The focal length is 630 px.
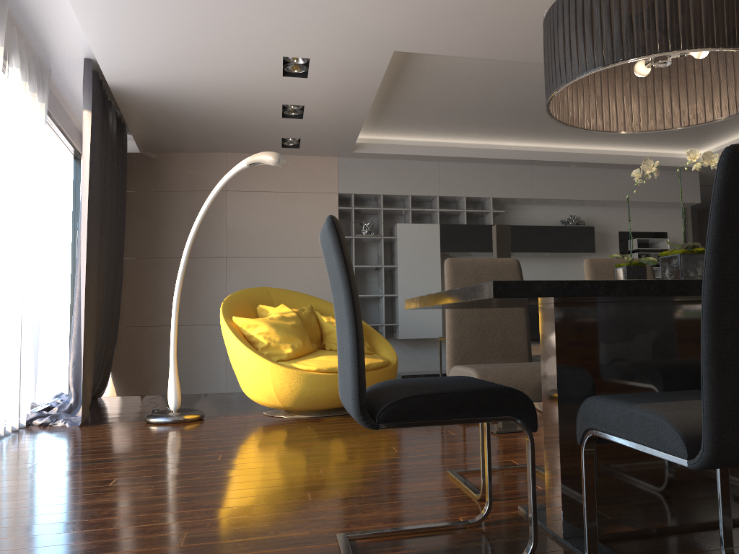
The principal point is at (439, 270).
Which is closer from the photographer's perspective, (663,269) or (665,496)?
(665,496)

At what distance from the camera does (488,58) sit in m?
4.44

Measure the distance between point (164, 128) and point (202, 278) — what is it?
1555 millimetres

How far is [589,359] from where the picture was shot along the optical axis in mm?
1970

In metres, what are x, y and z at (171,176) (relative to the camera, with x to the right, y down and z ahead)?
(-2.78, -0.98, 6.60)

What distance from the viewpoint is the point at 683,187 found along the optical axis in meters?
7.99

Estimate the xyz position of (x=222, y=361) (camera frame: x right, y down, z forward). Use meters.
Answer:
(-2.22, 0.93, 6.49)

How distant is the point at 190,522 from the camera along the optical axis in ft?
7.19

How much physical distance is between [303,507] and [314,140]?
15.0 feet

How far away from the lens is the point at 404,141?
23.1 ft

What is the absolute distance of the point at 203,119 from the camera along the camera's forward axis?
559 centimetres

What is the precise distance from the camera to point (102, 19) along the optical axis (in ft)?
12.3

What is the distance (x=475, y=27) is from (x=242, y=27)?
1436 millimetres

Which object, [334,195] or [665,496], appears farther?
[334,195]

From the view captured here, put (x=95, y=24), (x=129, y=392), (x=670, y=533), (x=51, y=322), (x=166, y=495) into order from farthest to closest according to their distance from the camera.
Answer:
(x=129, y=392), (x=51, y=322), (x=95, y=24), (x=166, y=495), (x=670, y=533)

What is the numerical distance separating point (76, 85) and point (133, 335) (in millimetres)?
2498

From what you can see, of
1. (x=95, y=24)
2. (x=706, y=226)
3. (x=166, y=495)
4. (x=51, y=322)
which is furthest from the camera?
(x=706, y=226)

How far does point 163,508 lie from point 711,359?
6.87ft

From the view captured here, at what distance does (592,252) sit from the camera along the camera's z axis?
760cm

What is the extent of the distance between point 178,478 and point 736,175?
2656 mm

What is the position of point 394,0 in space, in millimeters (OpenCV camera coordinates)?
(-254, -1538, 3610)

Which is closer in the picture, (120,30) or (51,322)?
(120,30)

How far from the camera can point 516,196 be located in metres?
7.43
